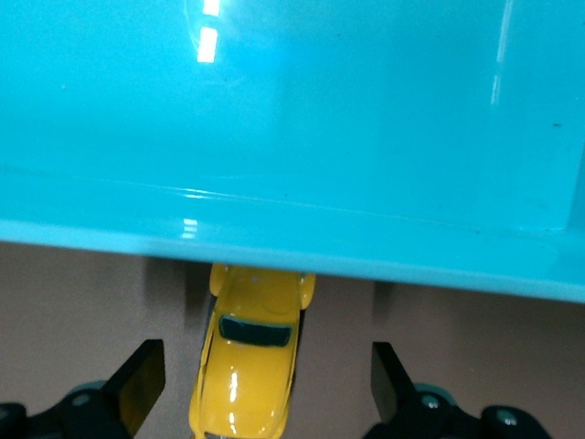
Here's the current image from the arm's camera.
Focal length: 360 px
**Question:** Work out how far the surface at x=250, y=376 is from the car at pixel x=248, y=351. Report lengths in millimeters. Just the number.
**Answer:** 10

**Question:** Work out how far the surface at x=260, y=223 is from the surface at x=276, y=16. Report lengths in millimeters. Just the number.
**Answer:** 105

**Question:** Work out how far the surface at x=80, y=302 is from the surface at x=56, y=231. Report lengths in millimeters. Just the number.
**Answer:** 111

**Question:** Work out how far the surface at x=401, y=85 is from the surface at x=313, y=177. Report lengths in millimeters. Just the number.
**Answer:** 63

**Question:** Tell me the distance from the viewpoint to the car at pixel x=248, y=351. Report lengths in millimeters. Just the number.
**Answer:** 148

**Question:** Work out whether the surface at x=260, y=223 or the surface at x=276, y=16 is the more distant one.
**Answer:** surface at x=276, y=16

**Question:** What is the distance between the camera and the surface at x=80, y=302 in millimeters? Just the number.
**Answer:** 171

